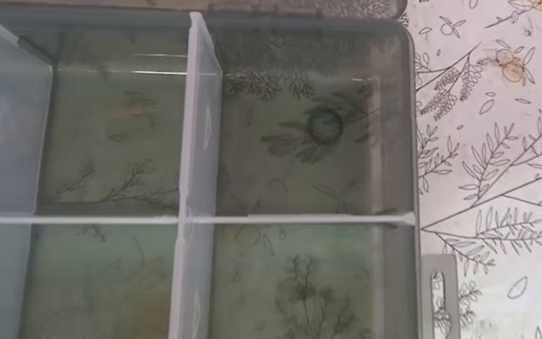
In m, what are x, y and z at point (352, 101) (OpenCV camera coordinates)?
(0.038, -0.029, 0.201)

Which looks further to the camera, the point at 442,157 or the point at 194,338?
the point at 442,157

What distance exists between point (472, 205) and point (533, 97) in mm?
58

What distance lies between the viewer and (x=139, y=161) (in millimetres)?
203

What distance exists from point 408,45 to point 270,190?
0.083 meters

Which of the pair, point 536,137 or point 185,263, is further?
point 536,137

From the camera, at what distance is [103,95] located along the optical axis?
206mm

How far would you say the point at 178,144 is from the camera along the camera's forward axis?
0.203m

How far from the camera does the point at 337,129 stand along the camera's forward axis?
20.0 cm

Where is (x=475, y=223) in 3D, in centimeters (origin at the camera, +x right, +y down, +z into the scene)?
(9.2, 2.2, 19.4)

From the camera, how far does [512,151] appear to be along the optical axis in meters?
0.196

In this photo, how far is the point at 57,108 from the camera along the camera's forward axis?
0.677 ft

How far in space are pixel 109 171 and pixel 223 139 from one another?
4.9 centimetres

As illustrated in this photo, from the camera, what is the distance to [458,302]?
0.190m

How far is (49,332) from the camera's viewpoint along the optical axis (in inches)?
7.76

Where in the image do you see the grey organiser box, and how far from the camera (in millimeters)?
(410,151), 151 millimeters

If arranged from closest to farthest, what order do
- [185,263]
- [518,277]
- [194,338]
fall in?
[185,263]
[194,338]
[518,277]

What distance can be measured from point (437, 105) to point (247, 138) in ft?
0.292
